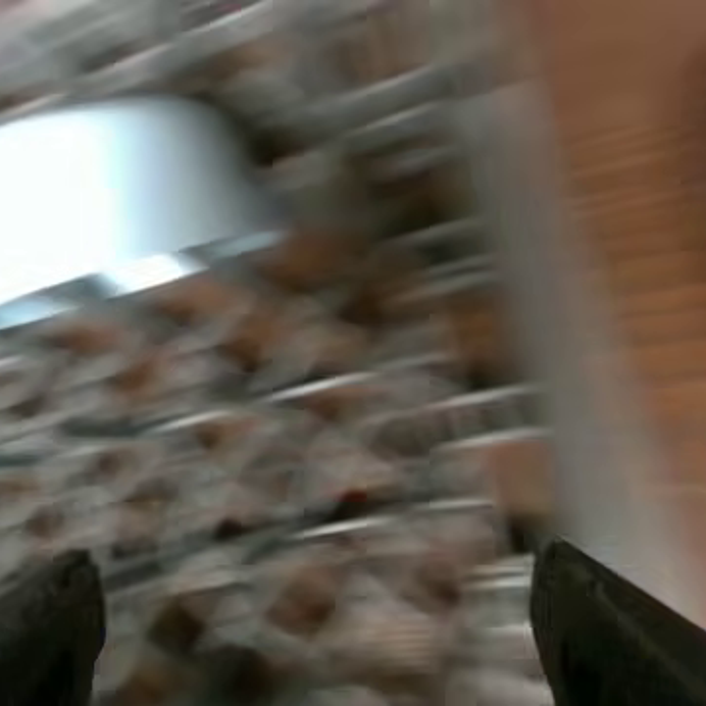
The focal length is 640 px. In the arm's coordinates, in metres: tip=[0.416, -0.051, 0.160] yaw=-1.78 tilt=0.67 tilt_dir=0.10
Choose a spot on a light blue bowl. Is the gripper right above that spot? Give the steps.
Light blue bowl: at (71, 204)
Where the gripper would land: (400, 510)
Error right in the image ~ -0.097 m
Error up in the image ~ 0.100 m
Image right, in the arm's axes = (cos(yaw), sin(yaw)) = (cos(-1.78), sin(-1.78)) = (-0.208, -0.978)
Image up, in the arm's axes = (-sin(yaw), cos(yaw)) = (0.978, -0.208)
Move = error right * image right + error up * image up = -0.097 * (-0.208, -0.978) + 0.100 * (0.978, -0.208) = (0.118, 0.074) m
Goal = tip + move = (0.416, -0.051) + (0.118, 0.074) = (0.534, 0.023) m
Length of the move = sqrt(0.118**2 + 0.074**2) = 0.139 m
Lined up (within 0.02 m)? 0.139 >= 0.02, so no
